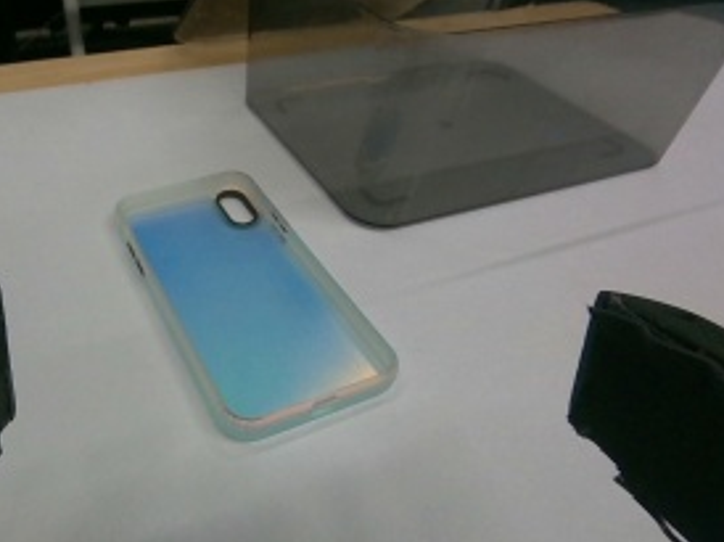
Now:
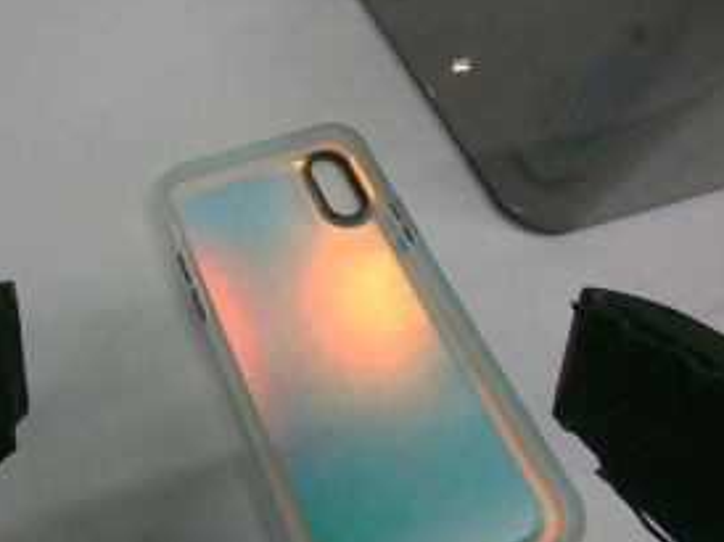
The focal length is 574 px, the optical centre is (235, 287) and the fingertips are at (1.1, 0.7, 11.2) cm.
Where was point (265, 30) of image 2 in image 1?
[191, 131]
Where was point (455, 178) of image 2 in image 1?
[321, 203]
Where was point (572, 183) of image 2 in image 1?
[398, 201]
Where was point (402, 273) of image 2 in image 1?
[282, 252]
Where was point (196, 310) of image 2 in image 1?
[139, 272]
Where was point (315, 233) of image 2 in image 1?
[222, 232]
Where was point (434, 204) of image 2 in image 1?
[305, 216]
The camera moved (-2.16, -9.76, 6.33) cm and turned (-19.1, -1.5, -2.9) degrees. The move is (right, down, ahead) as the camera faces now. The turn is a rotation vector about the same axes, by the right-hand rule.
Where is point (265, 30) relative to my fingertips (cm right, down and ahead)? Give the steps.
In image 1: (191, 131)
Lens distortion: small
Corrected for the turn = (191, 131) rotated by (19.1, 1.5, 2.9) degrees = (215, -106)
Parallax in y = -106 − 30 = -136 px
Pixels from centre = -106 − 287 = -393 px
Depth = (focal length × move down − pixels from centre × move ahead) / parallax = (574 × (-9.76) − (-393) × 6.33) / (-136) = (-5602.24 − (-2487.69)) / (-136) = -3114.55 / (-136) = 22.9 cm
Right of the camera = (x − centre x) × depth / focal length = (265 − 235) × 22.9 / 574 = 1.2 cm
Down from the camera = (y − centre y) × depth / focal length = (30 − 287) × 22.9 / 574 = -10.3 cm
From the fingertips = (right, down, depth) − fingertips = (1.2, -10.3, 22.9) − (1.1, 0.7, 11.2) = (0.1, -11.0, 11.7) cm
Would closing now pinch that exact spot? no
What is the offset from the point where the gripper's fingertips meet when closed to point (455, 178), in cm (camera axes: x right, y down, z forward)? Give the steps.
In image 1: (321, 203)
Lens distortion: small
Corrected for the turn = (321, 203) rotated by (19.1, 1.5, 2.9) degrees = (357, -6)
Parallax in y = -6 − 178 = -184 px
Pixels from centre = -6 − 287 = -293 px
Depth = (focal length × move down − pixels from centre × move ahead) / parallax = (574 × (-9.76) − (-293) × 6.33) / (-184) = (-5602.24 − (-1854.69)) / (-184) = -3747.55 / (-184) = 20.4 cm
Right of the camera = (x − centre x) × depth / focal length = (455 − 235) × 20.4 / 574 = 7.8 cm
Down from the camera = (y − centre y) × depth / focal length = (178 − 287) × 20.4 / 574 = -3.9 cm
From the fingertips = (right, down, depth) − fingertips = (7.8, -3.9, 20.4) − (1.1, 0.7, 11.2) = (6.7, -4.6, 9.2) cm
Would closing now pinch that exact spot? no
